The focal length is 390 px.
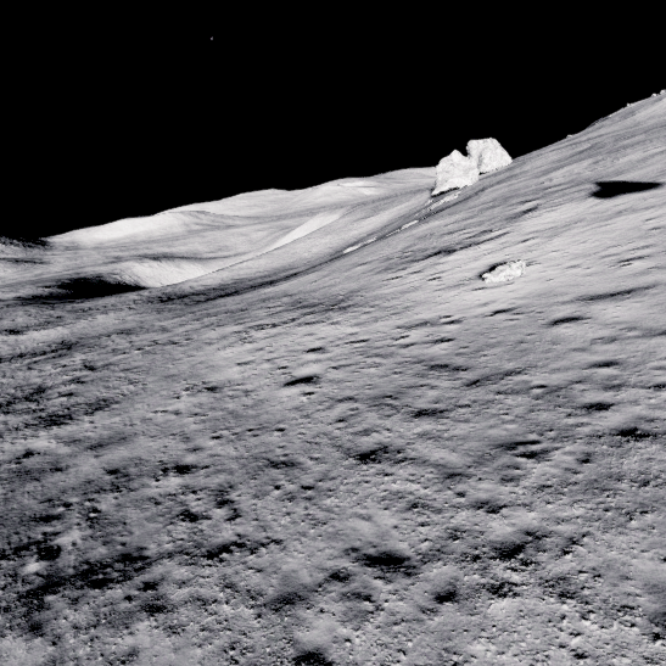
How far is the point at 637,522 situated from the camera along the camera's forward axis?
21.4 feet

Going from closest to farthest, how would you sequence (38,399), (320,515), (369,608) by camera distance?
(369,608) < (320,515) < (38,399)

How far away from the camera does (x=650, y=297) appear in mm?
13138

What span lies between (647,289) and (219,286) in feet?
189

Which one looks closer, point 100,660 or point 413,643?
point 413,643

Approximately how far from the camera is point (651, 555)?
597cm

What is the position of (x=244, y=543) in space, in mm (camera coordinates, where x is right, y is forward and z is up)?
(-1931, 8320, -4573)

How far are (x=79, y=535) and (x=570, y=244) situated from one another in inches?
917

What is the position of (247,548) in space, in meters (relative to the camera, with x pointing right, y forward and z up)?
(-1.82, 8.16, -4.59)

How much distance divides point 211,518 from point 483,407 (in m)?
7.60

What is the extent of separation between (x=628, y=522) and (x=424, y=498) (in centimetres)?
350

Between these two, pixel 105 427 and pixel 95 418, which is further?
pixel 95 418

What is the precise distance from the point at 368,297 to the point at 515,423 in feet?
48.8

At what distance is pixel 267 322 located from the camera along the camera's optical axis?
25.9m

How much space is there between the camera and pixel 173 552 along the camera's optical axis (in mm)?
8587

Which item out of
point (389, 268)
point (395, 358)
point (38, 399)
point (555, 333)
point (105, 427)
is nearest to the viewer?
point (555, 333)

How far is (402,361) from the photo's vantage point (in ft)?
48.1

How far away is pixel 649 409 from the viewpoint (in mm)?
8825

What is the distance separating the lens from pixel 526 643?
534cm

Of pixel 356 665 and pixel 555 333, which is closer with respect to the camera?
pixel 356 665

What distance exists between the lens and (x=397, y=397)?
12.3m

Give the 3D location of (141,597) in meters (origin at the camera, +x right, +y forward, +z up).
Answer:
(-3.82, 7.63, -5.29)

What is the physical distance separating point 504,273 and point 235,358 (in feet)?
46.1
